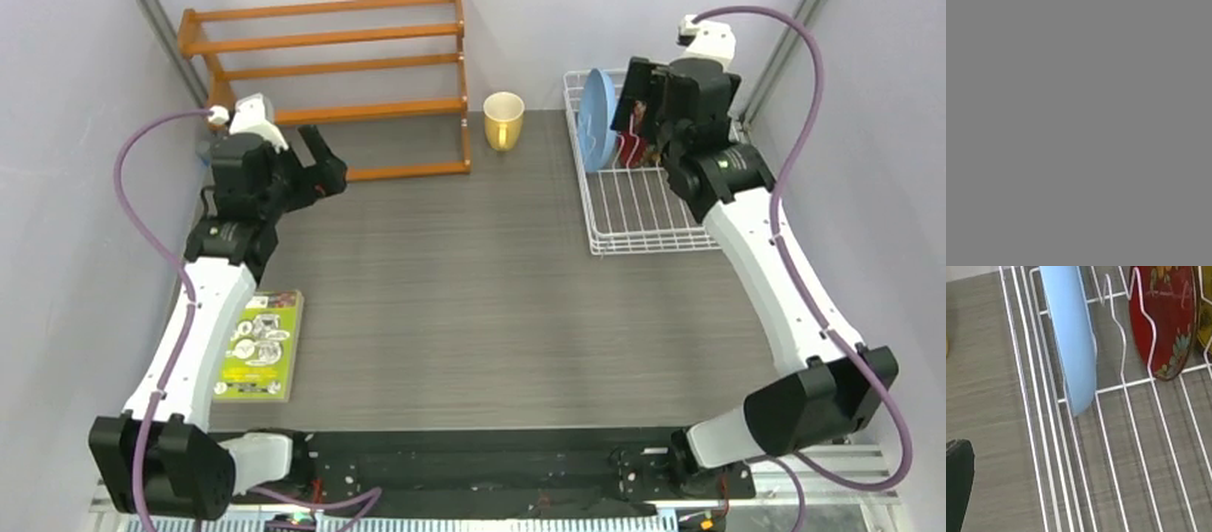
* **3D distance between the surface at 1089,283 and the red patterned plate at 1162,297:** 13.2 centimeters.
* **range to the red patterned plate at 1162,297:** 46.2 centimeters.
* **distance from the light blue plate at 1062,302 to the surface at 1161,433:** 20.1 centimeters.
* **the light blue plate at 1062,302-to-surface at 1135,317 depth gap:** 16.1 centimeters.
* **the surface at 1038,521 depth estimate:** 48.1 centimeters.
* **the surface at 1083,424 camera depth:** 50.9 centimeters.
